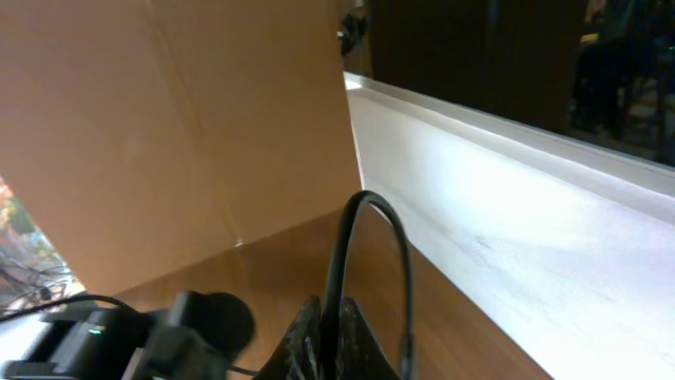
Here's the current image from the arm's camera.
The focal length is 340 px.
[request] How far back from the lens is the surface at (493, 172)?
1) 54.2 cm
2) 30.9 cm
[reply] 1
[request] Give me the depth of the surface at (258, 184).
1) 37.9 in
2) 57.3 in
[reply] 1
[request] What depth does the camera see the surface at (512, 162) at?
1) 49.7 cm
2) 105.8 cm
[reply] 1
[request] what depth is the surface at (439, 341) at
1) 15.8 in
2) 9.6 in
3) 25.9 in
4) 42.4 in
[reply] 3
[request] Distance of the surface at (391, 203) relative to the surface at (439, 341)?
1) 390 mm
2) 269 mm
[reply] 1
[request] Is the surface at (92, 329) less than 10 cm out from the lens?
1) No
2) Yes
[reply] 1
